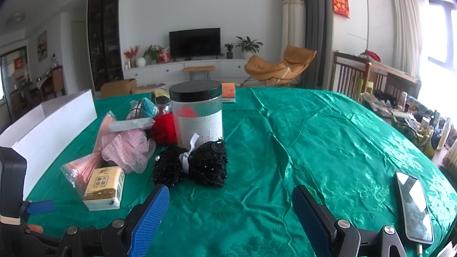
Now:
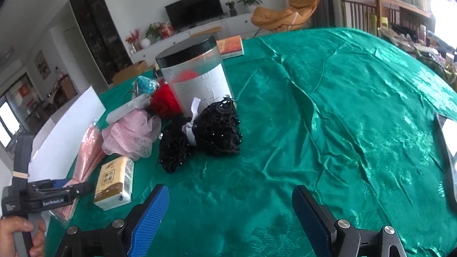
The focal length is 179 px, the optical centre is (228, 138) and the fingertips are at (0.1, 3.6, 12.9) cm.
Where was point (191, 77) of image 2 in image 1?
[195, 116]
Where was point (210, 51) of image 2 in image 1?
[216, 98]
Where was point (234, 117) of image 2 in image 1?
[225, 156]
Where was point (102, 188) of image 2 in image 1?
[93, 189]
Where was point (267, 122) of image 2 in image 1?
[248, 166]
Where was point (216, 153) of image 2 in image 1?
[205, 182]
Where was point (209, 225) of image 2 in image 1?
[194, 238]
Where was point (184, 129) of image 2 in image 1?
[181, 158]
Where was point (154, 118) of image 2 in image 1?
[151, 140]
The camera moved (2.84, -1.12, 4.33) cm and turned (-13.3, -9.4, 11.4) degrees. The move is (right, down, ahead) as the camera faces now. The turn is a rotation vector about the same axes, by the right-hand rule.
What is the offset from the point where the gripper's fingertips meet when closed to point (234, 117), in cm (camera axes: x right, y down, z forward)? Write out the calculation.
Same point in image 1: (225, 156)
Lens distortion: small
Without the rotation = (225, 156) rotated by (13.3, 9.4, -11.4) degrees = (254, 112)
Shift in x = 254 − 234 = 20 px
Pixels from centre = 254 − 228 = 26 px
Depth = (focal length × move right − pixels from centre × move ahead) ÷ shift = (179 × 2.84 − 26 × 4.33) ÷ 20 = (508.36 − 112.58) ÷ 20 = 395.78 ÷ 20 = 19.8 cm
Right of the camera = (x − centre x) × depth ÷ focal length = (234 − 228) × 19.8 ÷ 179 = 0.7 cm
Down from the camera = (y − centre y) × depth ÷ focal length = (117 − 138) × 19.8 ÷ 179 = -2.3 cm
Offset = (right, down, depth) − fingertips = (0.7, -2.3, 19.8) − (0.1, 3.6, 12.9) = (0.6, -5.9, 6.9) cm
Between the fingers? no
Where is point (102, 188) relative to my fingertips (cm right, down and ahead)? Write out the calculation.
Same point in image 1: (93, 189)
Lens distortion: large, but it mostly cancels out here
Without the rotation = (93, 189) rotated by (13.3, 9.4, -11.4) degrees = (146, 163)
Shift in x = 146 − 102 = 44 px
Pixels from centre = 146 − 228 = -82 px
Depth = (focal length × move right − pixels from centre × move ahead) ÷ shift = (179 × 2.84 − (-82) × 4.33) ÷ 44 = (508.36 − (-355.06)) ÷ 44 = 863.42 ÷ 44 = 19.6 cm
Right of the camera ≈ -17.6 cm
Down from the camera ≈ 7.0 cm
Offset = (right, down, depth) − fingertips = (-17.6, 7.0, 19.6) − (0.1, 3.6, 12.9) = (-17.7, 3.4, 6.7) cm
Between the fingers? no
